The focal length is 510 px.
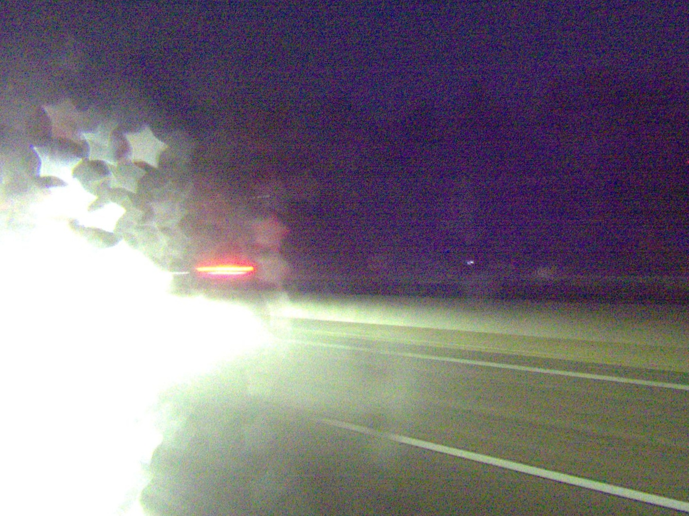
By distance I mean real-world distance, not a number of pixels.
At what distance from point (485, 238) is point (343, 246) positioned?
995 centimetres

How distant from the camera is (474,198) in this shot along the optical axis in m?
38.8

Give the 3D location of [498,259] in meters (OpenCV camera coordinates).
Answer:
(9.69, 0.08, 33.36)

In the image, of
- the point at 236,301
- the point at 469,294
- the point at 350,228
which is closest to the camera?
the point at 469,294

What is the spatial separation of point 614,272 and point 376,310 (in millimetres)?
23363

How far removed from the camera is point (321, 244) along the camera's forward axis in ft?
131

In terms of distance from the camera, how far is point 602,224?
3485 centimetres

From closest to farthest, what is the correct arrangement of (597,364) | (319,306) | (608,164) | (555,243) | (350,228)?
(597,364), (319,306), (555,243), (608,164), (350,228)

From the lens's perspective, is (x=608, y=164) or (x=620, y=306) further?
(x=608, y=164)

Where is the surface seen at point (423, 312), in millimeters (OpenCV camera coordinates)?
(1546, 1048, 10304)

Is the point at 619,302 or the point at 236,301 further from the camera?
the point at 236,301

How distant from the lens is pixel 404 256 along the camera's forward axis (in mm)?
36320

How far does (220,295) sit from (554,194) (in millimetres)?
29145

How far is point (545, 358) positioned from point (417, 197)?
28797mm

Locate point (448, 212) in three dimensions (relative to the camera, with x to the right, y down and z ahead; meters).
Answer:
(6.89, -2.93, 34.96)

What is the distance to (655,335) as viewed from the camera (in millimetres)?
7997

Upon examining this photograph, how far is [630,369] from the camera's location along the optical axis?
798cm

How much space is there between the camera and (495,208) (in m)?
39.0

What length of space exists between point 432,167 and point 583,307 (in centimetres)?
2607

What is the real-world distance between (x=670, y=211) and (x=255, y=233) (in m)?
26.8

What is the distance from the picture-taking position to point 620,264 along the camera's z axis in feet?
97.5

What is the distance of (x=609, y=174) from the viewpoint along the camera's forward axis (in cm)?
3646

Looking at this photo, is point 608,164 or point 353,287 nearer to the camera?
point 353,287
